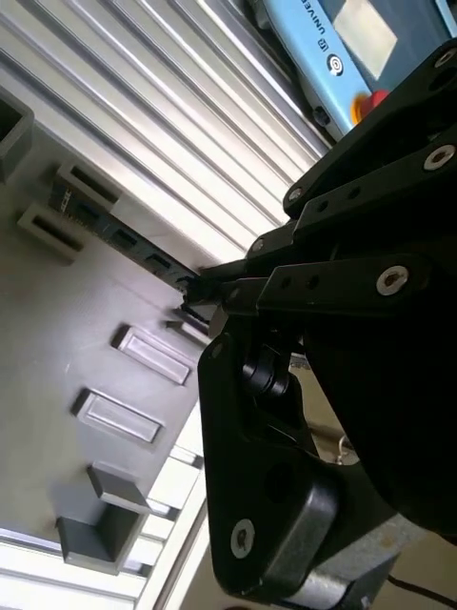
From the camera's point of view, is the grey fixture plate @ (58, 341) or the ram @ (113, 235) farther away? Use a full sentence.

Between the ram @ (113, 235) and the grey fixture plate @ (58, 341), the one lying at greater depth is the grey fixture plate.

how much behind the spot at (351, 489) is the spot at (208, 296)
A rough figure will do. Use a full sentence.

The depth of the spot at (208, 296) minus the depth of the spot at (351, 489) comes out to 8 cm.

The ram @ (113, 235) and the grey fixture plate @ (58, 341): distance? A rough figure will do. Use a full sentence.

Measured point to point, the ram @ (113, 235) and the grey fixture plate @ (58, 341) are 11 cm apart.

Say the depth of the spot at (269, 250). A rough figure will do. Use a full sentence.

Along the camera's viewing axis, the spot at (269, 250) is 12 cm out.

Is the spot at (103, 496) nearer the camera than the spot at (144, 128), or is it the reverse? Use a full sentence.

Of the spot at (103, 496) and the spot at (144, 128), the lower depth value goes to the spot at (103, 496).

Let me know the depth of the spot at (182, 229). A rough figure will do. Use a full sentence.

The spot at (182, 229) lies at roughly 28 cm from the camera.

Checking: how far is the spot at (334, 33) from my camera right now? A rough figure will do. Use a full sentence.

The distance between the lens and the spot at (334, 33) is 30 cm.

